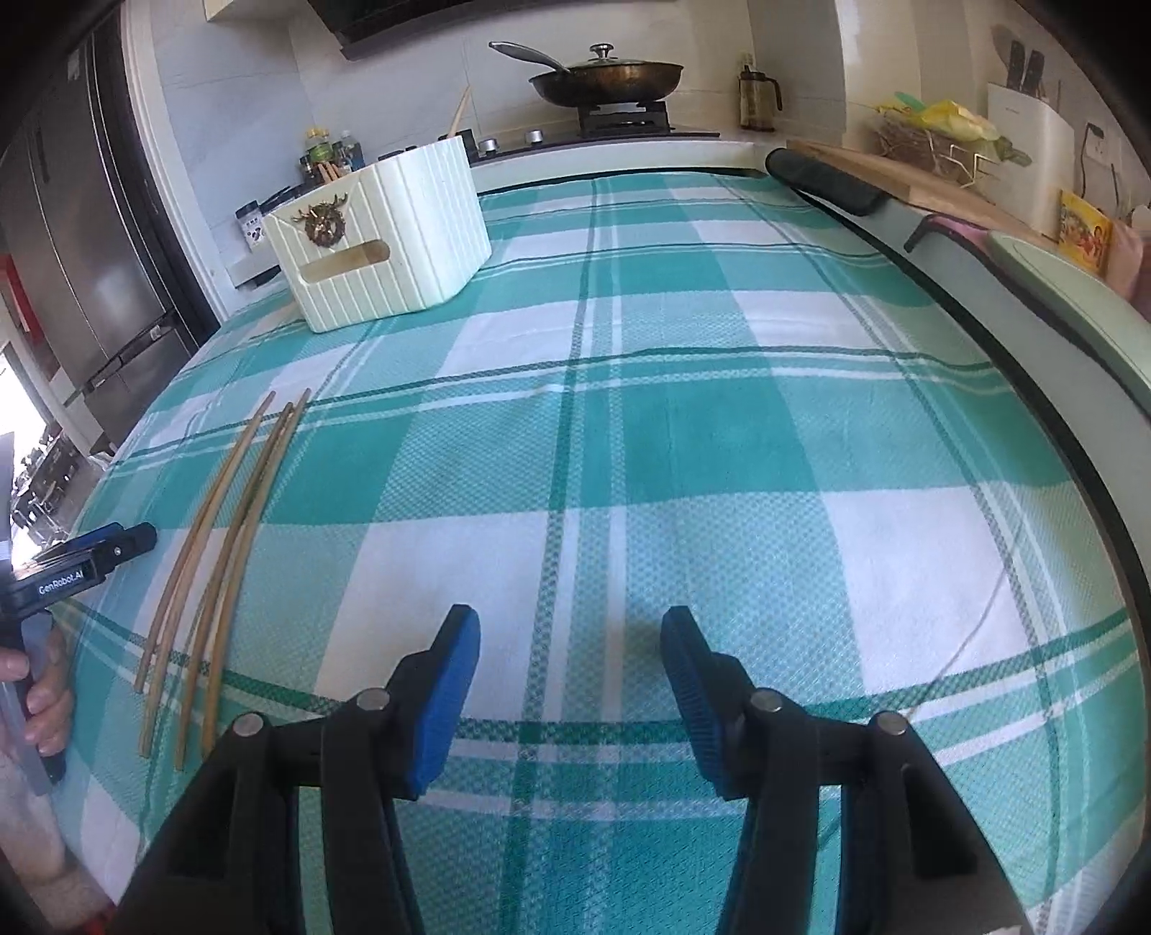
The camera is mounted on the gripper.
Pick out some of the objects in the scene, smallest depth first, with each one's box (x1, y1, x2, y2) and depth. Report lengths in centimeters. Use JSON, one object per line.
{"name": "wooden chopstick", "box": [173, 402, 294, 771], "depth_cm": 14.8}
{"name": "wooden chopstick", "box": [201, 389, 311, 758], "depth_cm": 17.4}
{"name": "white plastic basket", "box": [265, 137, 491, 332], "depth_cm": 25.5}
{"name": "seasoning bottle", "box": [235, 201, 263, 250], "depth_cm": 60.2}
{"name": "gas stove", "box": [468, 101, 720, 164], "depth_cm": 62.9}
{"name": "seasoning bottle", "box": [339, 130, 365, 170], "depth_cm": 83.4}

